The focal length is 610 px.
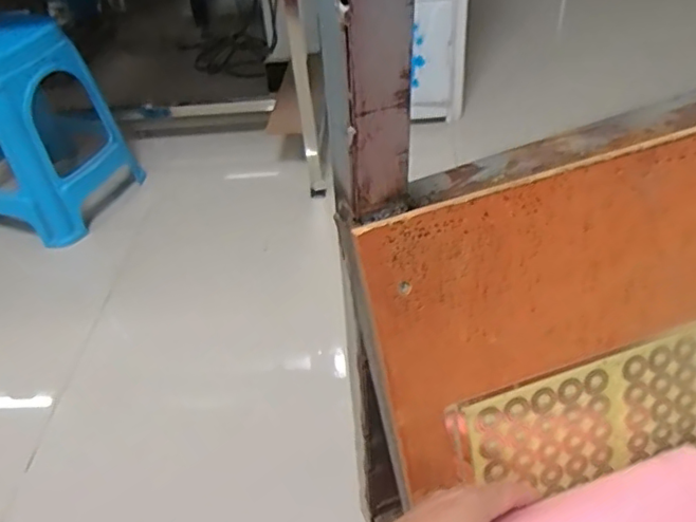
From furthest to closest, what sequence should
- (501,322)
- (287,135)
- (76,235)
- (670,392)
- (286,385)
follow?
1. (286,385)
2. (287,135)
3. (76,235)
4. (670,392)
5. (501,322)

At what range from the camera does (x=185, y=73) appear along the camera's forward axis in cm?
211.5

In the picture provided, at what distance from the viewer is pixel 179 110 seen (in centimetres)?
176.0

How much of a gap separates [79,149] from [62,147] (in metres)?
0.044

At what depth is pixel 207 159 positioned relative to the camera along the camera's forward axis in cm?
174.6

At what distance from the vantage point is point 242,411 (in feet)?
6.897

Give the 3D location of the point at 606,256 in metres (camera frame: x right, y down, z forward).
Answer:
(0.186, -0.003, 0.450)

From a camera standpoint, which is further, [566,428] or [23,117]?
[23,117]

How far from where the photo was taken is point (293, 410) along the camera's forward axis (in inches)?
83.69

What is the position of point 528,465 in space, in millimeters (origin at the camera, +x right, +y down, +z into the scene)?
(138, 157, 470)

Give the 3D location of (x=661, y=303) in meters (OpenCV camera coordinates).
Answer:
(0.239, 0.033, 0.478)

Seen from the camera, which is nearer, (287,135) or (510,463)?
(510,463)

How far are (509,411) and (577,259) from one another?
12.1 centimetres

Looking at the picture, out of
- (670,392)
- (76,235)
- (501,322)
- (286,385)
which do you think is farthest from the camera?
(286,385)

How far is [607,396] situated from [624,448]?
0.168 feet

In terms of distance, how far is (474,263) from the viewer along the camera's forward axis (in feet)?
1.373

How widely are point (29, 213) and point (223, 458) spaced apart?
1084mm

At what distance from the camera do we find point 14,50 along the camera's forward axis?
1.276 meters

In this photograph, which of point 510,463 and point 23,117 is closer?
point 510,463

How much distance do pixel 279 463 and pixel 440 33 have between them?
149.6cm

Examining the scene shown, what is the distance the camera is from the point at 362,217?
0.399m

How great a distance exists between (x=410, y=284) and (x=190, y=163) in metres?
1.456

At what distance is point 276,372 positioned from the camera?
2.053 metres
